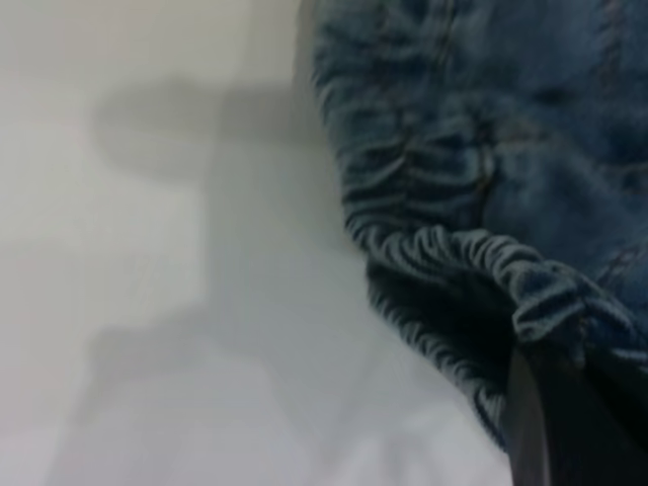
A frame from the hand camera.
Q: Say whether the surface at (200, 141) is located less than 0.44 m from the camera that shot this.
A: Yes.
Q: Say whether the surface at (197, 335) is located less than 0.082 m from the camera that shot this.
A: No.
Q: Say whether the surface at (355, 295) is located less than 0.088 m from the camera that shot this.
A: No.
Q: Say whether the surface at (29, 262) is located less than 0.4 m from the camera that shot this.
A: Yes.
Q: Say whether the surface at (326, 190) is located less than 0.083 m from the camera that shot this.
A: No.
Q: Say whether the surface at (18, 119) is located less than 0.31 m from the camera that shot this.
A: Yes.
